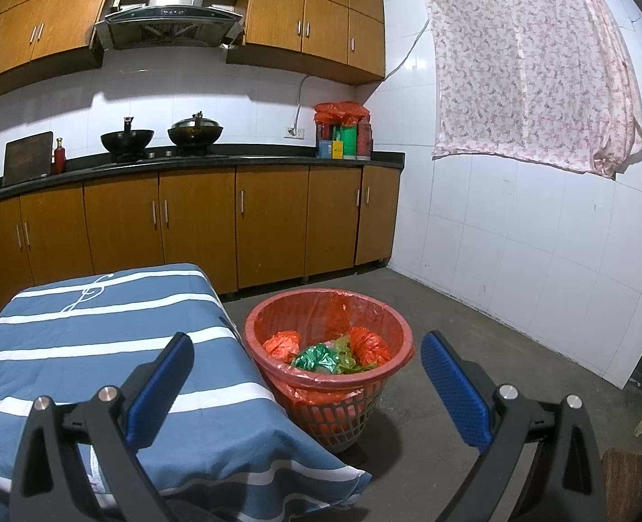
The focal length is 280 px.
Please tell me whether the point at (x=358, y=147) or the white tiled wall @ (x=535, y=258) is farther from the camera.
point at (x=358, y=147)
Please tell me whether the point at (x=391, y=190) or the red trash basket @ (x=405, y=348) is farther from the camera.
point at (x=391, y=190)
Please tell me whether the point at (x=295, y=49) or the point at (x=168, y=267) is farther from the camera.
point at (x=295, y=49)
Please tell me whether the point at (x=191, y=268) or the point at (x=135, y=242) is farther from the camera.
point at (x=135, y=242)
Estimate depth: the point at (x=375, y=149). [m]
2.030
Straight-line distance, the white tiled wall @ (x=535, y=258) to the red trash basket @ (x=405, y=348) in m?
1.279
